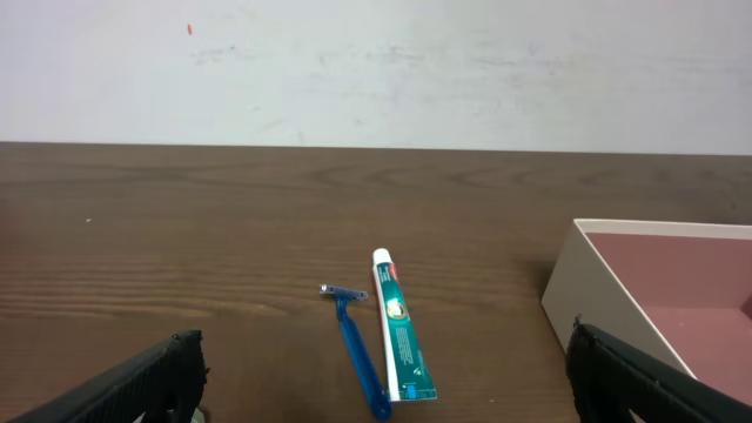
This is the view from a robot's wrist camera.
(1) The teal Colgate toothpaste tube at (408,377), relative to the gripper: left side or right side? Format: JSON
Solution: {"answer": "right"}
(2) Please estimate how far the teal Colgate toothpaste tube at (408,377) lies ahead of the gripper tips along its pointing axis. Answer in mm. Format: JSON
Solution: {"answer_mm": 116}
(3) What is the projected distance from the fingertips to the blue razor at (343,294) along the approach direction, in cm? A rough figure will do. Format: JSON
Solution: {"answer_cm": 20}
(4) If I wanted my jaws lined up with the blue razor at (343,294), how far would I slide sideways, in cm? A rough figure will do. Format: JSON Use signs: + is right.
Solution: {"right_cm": -3}
